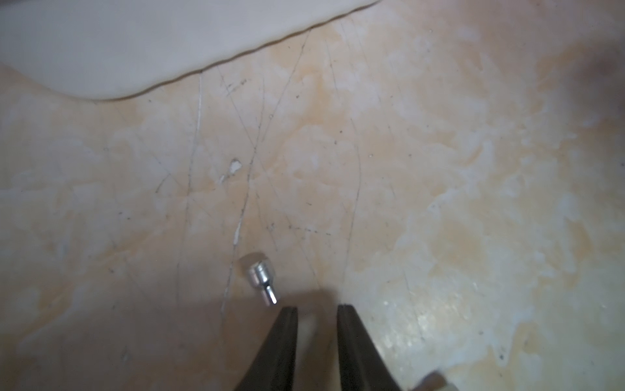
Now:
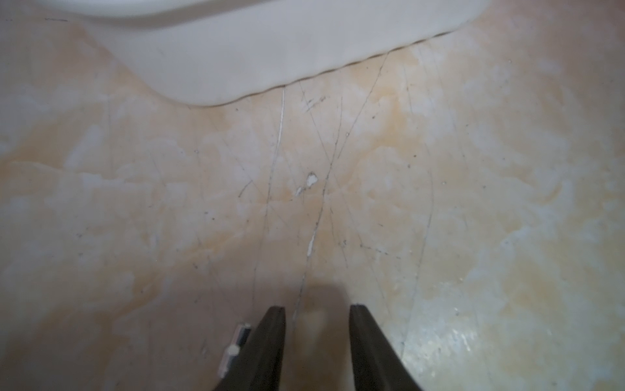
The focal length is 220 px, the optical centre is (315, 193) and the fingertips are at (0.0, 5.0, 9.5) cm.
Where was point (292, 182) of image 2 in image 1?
[214, 171]
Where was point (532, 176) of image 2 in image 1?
[455, 140]
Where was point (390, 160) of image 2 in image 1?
[316, 138]
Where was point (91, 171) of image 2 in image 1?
out of view
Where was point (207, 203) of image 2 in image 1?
[120, 202]
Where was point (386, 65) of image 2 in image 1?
[308, 43]
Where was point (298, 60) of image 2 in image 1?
[204, 43]
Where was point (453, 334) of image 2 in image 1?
[384, 301]
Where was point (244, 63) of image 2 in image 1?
[133, 46]
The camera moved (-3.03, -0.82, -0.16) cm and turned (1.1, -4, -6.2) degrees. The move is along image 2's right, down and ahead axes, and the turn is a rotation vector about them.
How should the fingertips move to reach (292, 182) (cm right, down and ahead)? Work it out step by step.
In image 1: (214, 171)
Lens distortion: small
With the camera's turn undone = (214, 171) rotated by (-1.1, 4, 6.2) degrees = (235, 166)
Shift in x = 235 − 292 = -57 px
Pixels from centre = 235 − 315 = -80 px
Depth = (focal length × move right − pixels from centre × move ahead) ÷ shift = (220 × (-3.03) − (-80) × (-0.16)) ÷ (-57) = (-666.6 − 12.8) ÷ (-57) = -679.4 ÷ (-57) = 11.9 cm
Right of the camera = (x − centre x) × depth ÷ focal length = (292 − 315) × 11.9 ÷ 220 = -1.2 cm
Down from the camera = (y − centre y) × depth ÷ focal length = (182 − 193) × 11.9 ÷ 220 = -0.6 cm
Offset = (right, down, depth) − fingertips = (-1.2, -0.6, 11.9) − (0.0, 5.0, 9.5) = (-1.2, -5.6, 2.4) cm
Between the fingers? no
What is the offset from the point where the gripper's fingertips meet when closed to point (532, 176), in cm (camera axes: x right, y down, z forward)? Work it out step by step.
In image 1: (455, 140)
Lens distortion: small
With the camera's turn undone = (455, 140) rotated by (-1.1, 4, 6.2) degrees = (482, 159)
Shift in x = 482 − 532 = -50 px
Pixels from centre = 482 − 315 = 167 px
Depth = (focal length × move right − pixels from centre × move ahead) ÷ shift = (220 × (-3.03) − 167 × (-0.16)) ÷ (-50) = (-666.6 − (-26.72)) ÷ (-50) = -639.88 ÷ (-50) = 12.8 cm
Right of the camera = (x − centre x) × depth ÷ focal length = (532 − 315) × 12.8 ÷ 220 = 12.6 cm
Down from the camera = (y − centre y) × depth ÷ focal length = (176 − 193) × 12.8 ÷ 220 = -1.0 cm
Offset = (right, down, depth) − fingertips = (12.6, -1.0, 12.8) − (0.0, 5.0, 9.5) = (12.6, -6.0, 3.3) cm
Between the fingers? no
